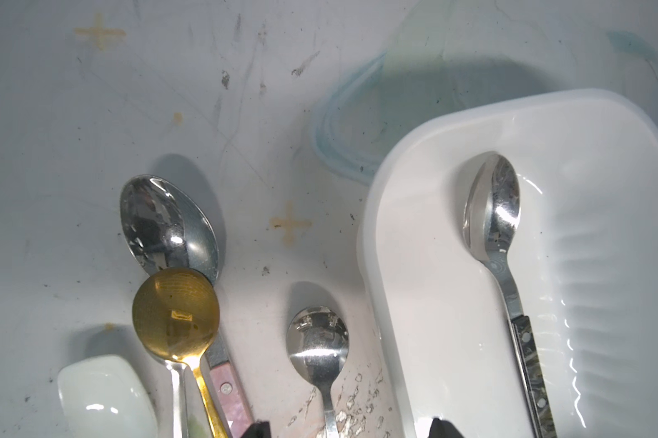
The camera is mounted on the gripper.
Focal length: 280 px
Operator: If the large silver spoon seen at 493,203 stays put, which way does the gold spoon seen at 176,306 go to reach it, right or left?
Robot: right
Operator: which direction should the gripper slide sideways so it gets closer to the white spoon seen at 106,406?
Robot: left
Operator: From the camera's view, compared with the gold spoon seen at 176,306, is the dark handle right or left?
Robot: right
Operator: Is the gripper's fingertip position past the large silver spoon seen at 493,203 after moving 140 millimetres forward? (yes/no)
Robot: yes
